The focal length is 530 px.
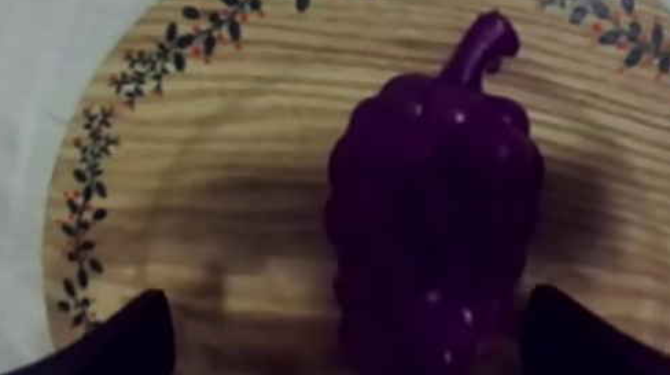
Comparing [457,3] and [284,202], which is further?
[284,202]

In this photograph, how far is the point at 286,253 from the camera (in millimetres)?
218

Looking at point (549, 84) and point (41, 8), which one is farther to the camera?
point (41, 8)

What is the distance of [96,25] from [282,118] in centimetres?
10.7

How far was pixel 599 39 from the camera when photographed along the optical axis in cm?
17.8

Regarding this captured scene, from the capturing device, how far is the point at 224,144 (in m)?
0.218

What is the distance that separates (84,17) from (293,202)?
13.9cm

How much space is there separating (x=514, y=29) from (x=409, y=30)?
0.040 meters

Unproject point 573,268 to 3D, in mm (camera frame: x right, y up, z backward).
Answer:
(94, -32, -194)

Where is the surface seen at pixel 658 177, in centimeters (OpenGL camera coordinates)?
(12.6, 0.3, -17.9)

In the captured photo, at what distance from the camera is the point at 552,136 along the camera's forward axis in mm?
189

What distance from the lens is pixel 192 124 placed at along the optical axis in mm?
219

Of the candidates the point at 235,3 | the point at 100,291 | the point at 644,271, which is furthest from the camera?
the point at 100,291

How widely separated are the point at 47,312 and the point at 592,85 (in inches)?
10.96

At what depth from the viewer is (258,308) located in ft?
0.733

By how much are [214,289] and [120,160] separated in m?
0.073

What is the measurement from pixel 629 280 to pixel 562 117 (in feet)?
0.236

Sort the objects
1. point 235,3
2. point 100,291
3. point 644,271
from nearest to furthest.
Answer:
point 644,271 → point 235,3 → point 100,291

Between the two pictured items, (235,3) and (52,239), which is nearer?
(235,3)

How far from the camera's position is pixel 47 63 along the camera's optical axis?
9.32 inches

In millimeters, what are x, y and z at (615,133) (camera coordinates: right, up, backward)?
(107, 20, -182)

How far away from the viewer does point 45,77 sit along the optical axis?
0.780ft

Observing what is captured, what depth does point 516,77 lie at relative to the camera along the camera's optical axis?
0.189m
